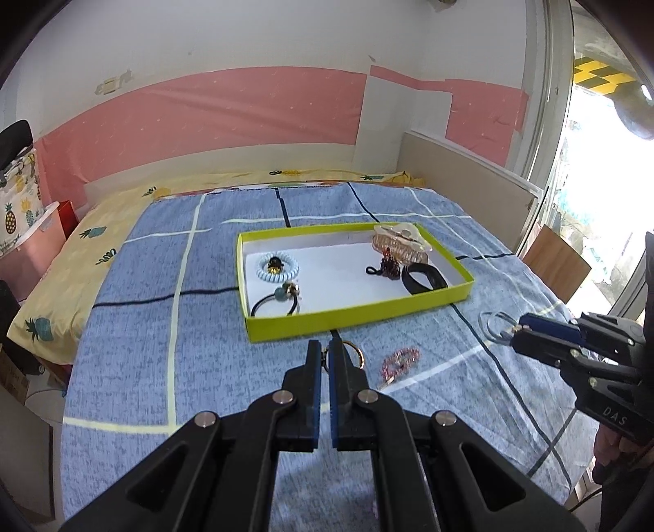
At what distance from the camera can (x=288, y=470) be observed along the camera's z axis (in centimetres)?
14.1

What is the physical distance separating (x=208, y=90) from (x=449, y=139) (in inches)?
50.37

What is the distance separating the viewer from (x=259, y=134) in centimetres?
116.8

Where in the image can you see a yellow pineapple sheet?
[82,254]

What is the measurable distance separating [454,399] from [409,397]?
0.047m

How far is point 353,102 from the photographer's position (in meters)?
1.161

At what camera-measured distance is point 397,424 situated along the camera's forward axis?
0.064m

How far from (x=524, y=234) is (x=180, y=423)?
43.69 inches

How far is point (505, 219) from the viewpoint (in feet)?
2.595

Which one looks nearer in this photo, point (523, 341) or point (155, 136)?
point (523, 341)

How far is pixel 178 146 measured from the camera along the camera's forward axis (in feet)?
3.473

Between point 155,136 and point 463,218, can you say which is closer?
point 463,218

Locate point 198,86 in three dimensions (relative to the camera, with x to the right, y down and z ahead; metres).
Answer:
(-0.643, -0.999, 0.876)

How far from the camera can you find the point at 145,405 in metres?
0.156

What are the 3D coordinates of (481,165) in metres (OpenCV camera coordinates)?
(0.687, -0.501, 0.852)

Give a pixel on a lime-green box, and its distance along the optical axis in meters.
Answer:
[356, 313], 0.237 meters

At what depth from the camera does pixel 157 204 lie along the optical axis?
0.434m

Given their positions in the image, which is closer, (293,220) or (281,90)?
(293,220)

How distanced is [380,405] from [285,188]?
1.693 ft
